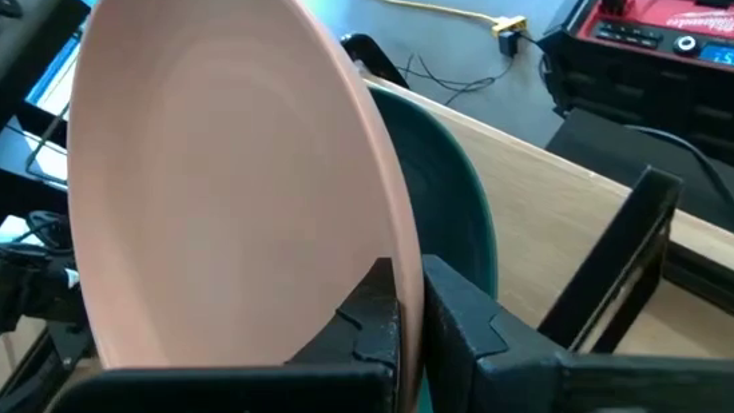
[request] Which is nearer in depth, the surface at (90, 312) or the surface at (288, 340)? Return JSON.
[reply] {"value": "surface at (288, 340)"}
[request] The surface at (729, 198) is how far from the camera (centimetres)? Return JSON.
[reply] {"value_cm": 55.5}
[request] Where along the depth axis is the surface at (726, 249), counting from the camera (centimetres)? Return JSON.
[reply] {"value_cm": 25.4}
[request] Find the distance between the surface at (361, 408) and the camera. In centimetres, please. Return JSON.
[reply] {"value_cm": 3.5}
[request] The surface at (211, 317) is it farther from camera than the surface at (674, 58)? Return JSON.
[reply] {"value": false}
